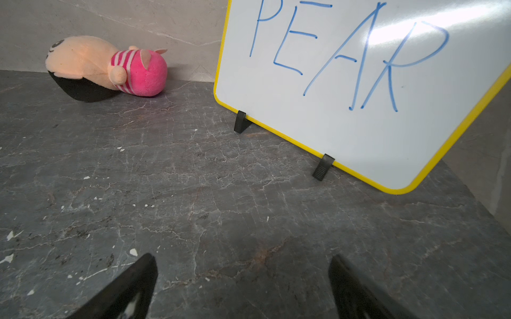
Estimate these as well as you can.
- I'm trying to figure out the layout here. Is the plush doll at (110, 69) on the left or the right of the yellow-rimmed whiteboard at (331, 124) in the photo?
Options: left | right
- left
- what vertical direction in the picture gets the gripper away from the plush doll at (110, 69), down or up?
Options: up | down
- down
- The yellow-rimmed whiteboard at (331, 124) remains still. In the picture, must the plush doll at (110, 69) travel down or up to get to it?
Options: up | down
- down
